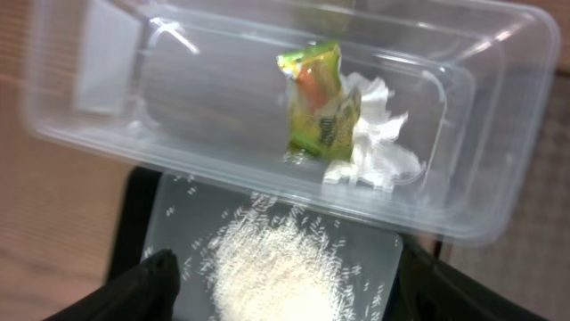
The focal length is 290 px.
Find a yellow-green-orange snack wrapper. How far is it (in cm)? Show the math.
Location: (323, 111)
Edge pixels: (313, 45), (331, 158)
Size in pixels = √((331 − 313)² + (158 − 45)²) = 114 px
Physical size ≈ 10.0 cm
Distance from the camera = focal length × physical size / size in pixels = 290 × 10.0 / 114 = 25.4 cm
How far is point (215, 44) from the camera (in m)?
0.283
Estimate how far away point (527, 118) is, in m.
0.156
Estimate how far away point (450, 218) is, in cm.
17.3
